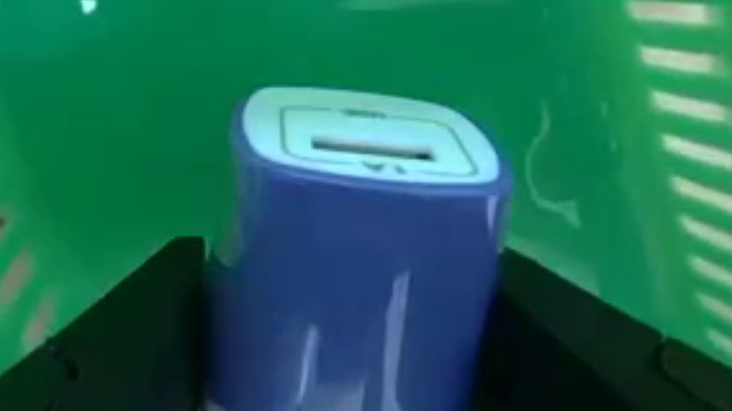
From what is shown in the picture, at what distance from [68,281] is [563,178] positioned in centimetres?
7.9

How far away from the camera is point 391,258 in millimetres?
82

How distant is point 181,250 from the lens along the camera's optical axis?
0.324 feet

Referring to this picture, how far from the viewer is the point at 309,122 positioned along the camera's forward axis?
9.1 cm

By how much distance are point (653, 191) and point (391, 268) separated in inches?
2.87

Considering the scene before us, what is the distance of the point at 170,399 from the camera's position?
0.263 ft

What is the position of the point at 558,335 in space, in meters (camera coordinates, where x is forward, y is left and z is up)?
(0.079, -0.017, -0.011)

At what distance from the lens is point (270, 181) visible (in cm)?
8.0

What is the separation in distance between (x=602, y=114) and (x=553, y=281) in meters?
0.052

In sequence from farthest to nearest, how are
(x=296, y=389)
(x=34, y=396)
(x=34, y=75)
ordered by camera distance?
(x=34, y=75) → (x=296, y=389) → (x=34, y=396)

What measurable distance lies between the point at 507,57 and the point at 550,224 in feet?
0.096

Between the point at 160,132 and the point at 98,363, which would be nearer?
the point at 98,363

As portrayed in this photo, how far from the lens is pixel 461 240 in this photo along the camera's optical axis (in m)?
0.083

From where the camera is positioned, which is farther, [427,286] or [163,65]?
[163,65]

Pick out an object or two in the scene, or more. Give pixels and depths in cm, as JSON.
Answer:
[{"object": "navy charger block", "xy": [353, 286], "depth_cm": 8.2}]

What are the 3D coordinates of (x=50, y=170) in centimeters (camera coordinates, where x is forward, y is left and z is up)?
(11.8, 4.6, 0.5)

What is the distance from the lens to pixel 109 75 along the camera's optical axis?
115mm

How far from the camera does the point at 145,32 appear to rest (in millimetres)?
114
